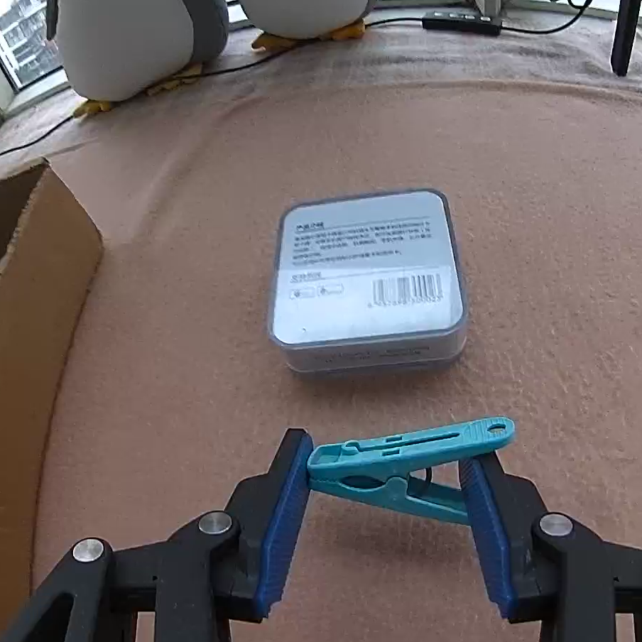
Q: Quick check: is the box seen at <368, 287> narrow enough for fingers that open to 10 cm?
A: yes
Q: In screen terms, is the teal clip up or down from the box seen at <368, 287>?
A: down
Q: Relative to where the box seen at <368, 287> is, is the teal clip farther from the lens or closer to it?
A: closer
